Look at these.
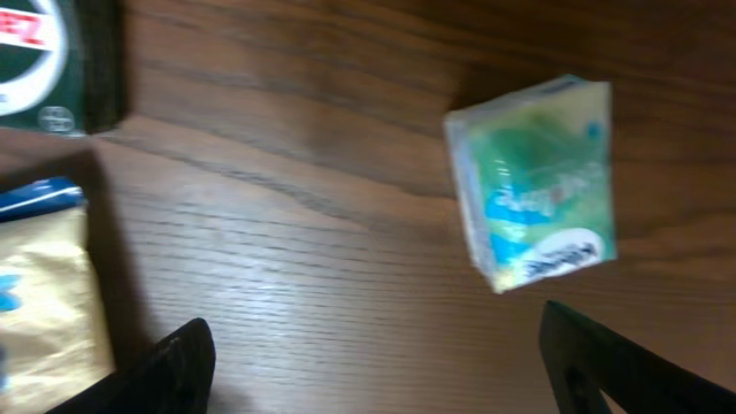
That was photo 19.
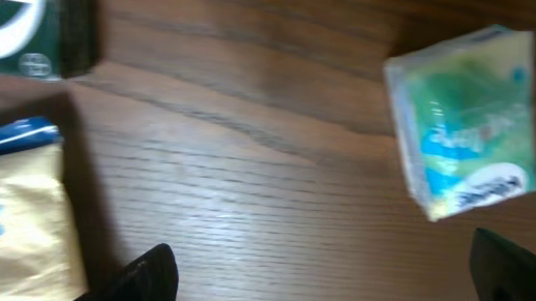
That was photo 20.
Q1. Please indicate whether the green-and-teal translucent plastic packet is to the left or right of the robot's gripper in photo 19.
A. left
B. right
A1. B

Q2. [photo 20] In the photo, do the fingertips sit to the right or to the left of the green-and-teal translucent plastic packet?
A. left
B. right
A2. A

